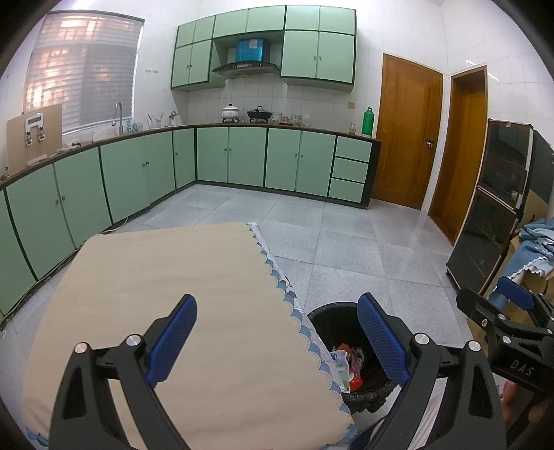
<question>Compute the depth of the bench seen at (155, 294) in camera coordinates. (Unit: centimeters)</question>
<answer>Depth: 35.1 cm.</answer>
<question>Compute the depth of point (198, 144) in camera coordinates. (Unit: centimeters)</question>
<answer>Depth: 230.4 cm.</answer>
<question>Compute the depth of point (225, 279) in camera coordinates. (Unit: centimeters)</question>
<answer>Depth: 40.8 cm.</answer>
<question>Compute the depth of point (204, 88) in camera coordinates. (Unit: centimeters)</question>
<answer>Depth: 230.6 cm.</answer>
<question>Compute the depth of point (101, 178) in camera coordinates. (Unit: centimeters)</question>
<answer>Depth: 119.0 cm.</answer>
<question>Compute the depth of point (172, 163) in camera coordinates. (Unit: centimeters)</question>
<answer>Depth: 201.6 cm.</answer>
